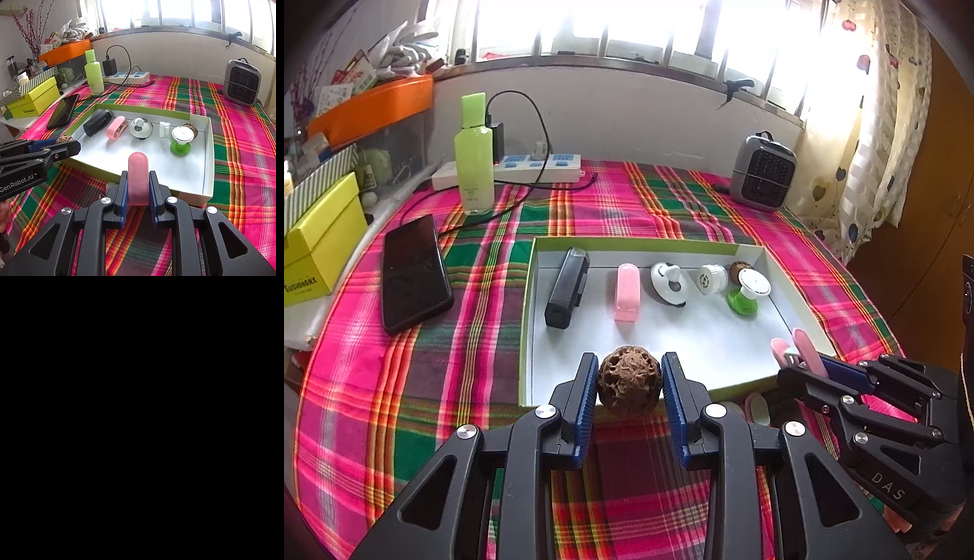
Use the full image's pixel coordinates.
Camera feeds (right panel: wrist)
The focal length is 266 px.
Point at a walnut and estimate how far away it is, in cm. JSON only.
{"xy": [629, 381], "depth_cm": 10.0}
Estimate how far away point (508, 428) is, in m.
0.070
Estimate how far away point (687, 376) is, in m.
0.184
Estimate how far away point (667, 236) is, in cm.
31.1
